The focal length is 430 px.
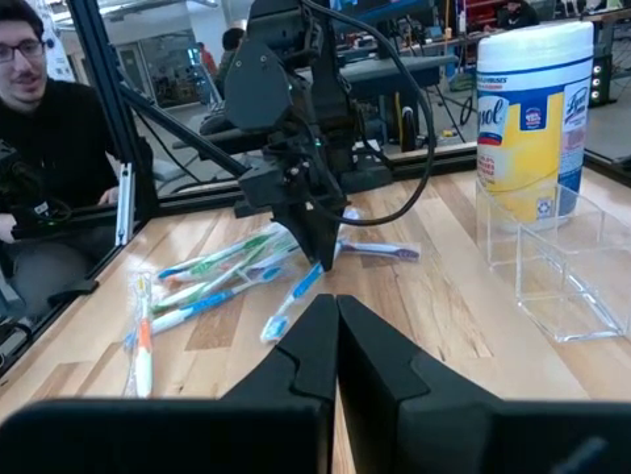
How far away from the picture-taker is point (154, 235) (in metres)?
0.693

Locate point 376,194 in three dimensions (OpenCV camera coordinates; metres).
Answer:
(0.099, -0.070, 0.704)

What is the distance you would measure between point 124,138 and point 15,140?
25.1 cm

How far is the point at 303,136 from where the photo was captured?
0.426 meters

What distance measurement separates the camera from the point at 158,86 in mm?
4595

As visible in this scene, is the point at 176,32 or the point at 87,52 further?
the point at 176,32

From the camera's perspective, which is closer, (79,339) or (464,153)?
(79,339)

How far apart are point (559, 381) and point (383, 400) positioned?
297mm

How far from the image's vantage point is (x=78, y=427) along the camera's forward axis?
1.34 inches

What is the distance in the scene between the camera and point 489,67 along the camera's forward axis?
17.84 inches

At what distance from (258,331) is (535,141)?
13.47 inches

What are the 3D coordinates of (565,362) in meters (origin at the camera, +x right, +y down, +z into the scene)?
(0.183, 0.092, 0.319)

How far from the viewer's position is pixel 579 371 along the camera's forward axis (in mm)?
309

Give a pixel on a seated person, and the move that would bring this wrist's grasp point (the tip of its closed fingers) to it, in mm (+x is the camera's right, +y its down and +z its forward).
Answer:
[71, 142], offset (-501, -210, 732)

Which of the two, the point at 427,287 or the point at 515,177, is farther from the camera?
the point at 515,177

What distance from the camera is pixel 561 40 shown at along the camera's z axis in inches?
16.60

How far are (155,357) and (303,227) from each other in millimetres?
197

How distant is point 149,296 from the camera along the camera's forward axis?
1.518 ft
